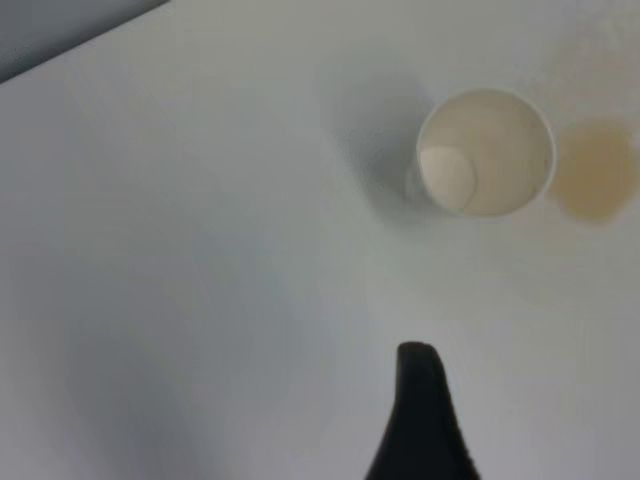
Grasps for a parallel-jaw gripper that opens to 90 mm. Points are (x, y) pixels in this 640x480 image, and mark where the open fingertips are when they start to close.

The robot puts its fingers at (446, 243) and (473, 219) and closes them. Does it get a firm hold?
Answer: No

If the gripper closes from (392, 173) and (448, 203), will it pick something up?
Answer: No

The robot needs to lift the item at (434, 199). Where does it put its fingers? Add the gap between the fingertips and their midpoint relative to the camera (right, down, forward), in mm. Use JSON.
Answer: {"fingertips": [[407, 205], [435, 183]], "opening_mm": 28, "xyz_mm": [74, -42, 480]}

